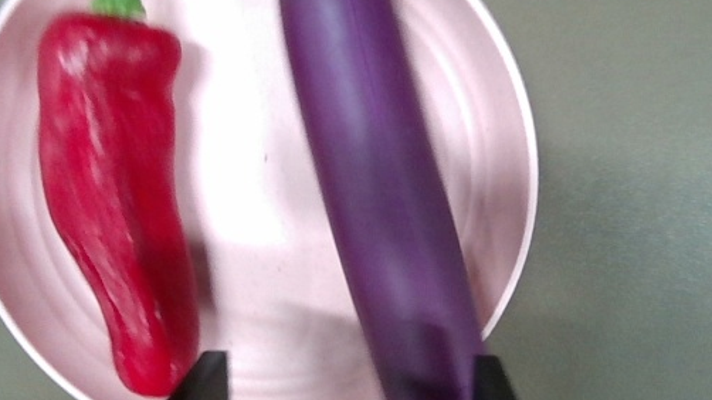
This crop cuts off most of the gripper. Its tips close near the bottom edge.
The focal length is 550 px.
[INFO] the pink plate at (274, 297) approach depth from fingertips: 0.050 m
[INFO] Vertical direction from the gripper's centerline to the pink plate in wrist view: Up
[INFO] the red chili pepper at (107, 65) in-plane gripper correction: 0.077 m to the left, 0.100 m up
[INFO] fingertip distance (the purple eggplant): 0.067 m
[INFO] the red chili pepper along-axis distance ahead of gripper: 0.016 m
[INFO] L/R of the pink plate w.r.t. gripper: Left
